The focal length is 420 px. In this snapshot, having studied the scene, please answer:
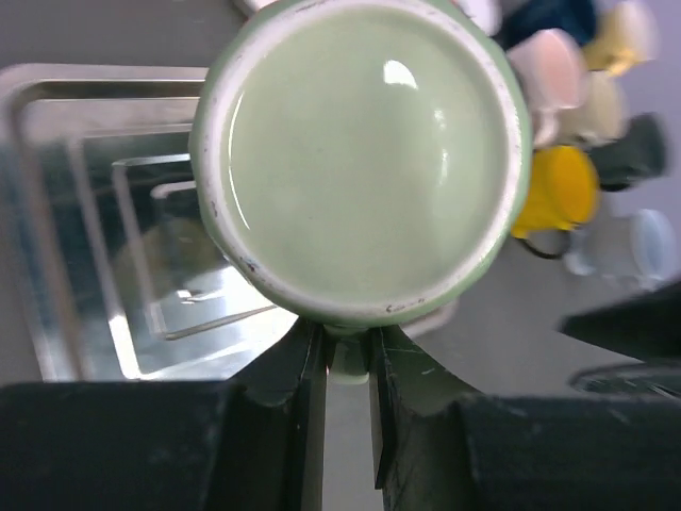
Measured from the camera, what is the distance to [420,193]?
0.295ft

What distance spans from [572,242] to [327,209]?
0.577 m

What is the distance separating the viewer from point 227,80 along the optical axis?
85mm

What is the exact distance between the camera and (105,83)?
28.7 cm

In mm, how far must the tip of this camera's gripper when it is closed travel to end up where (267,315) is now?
200

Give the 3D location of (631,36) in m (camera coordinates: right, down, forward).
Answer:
(0.359, -0.276, 0.517)

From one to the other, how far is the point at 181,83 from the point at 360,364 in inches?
11.20

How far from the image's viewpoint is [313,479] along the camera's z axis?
0.251ft

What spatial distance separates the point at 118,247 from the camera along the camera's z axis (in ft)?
0.937

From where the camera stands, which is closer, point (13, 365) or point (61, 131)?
point (13, 365)

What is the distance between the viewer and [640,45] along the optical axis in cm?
52.8

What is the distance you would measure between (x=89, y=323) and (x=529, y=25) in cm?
57.1

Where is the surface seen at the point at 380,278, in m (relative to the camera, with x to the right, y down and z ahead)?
(0.008, 0.005, 0.093)

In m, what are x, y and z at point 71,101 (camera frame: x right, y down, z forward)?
(-0.187, -0.105, 0.279)

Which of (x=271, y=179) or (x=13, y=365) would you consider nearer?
(x=271, y=179)

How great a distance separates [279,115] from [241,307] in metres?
0.258

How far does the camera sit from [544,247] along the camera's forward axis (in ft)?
1.779

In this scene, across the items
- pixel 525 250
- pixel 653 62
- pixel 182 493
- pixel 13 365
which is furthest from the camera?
pixel 653 62

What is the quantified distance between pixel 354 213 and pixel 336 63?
1.23 inches

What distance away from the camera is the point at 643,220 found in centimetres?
49.9

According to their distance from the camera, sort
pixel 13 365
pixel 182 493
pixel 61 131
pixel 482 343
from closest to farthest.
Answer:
1. pixel 182 493
2. pixel 13 365
3. pixel 61 131
4. pixel 482 343

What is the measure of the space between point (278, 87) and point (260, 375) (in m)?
0.059

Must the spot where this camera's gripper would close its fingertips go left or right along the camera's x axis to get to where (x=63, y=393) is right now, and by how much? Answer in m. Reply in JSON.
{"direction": "left", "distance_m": 0.024}

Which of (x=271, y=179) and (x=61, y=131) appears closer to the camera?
(x=271, y=179)

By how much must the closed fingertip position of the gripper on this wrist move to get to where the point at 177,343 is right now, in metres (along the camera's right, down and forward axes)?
(-0.123, 0.044, 0.149)

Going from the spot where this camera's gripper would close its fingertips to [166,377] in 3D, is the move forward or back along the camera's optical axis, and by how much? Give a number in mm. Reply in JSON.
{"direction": "forward", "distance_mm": 143}

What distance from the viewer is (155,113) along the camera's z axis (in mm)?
308
